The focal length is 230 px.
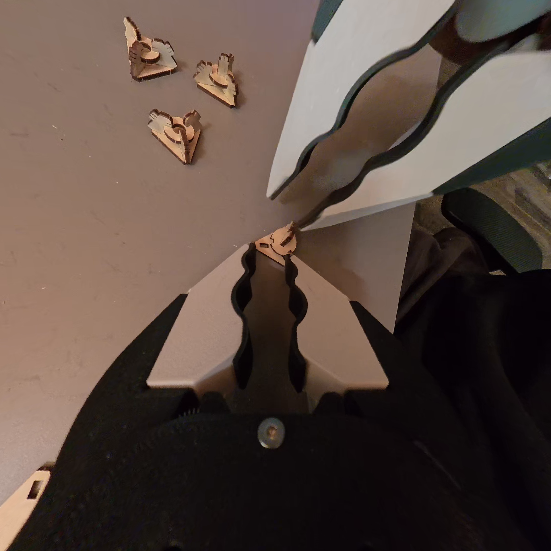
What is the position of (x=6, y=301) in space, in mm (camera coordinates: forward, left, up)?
(104, 121, -12)

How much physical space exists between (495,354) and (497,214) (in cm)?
30.6

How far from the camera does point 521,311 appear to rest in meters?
0.211

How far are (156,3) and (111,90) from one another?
8.9 cm

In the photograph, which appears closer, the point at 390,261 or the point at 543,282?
the point at 390,261

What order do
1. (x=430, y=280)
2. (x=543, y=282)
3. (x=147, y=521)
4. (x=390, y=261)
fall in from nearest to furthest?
(x=147, y=521) → (x=390, y=261) → (x=543, y=282) → (x=430, y=280)

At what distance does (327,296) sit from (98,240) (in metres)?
0.121

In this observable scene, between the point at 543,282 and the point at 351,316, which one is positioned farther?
the point at 543,282

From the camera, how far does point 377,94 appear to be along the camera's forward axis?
0.794 ft

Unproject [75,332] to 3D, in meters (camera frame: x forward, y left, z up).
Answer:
(0.110, 0.095, -0.027)

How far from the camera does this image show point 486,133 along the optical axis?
74 mm

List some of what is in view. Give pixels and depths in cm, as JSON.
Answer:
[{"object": "small wooden triangle", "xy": [271, 252], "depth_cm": 15.5}, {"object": "table", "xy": [89, 238], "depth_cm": 12.1}]

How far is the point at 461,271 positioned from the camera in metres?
0.319

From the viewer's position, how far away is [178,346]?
2.93 inches

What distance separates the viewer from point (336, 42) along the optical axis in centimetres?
7.5

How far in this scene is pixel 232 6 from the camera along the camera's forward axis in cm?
19.6

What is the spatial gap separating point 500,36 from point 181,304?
14.6 centimetres

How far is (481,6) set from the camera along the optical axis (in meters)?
0.074
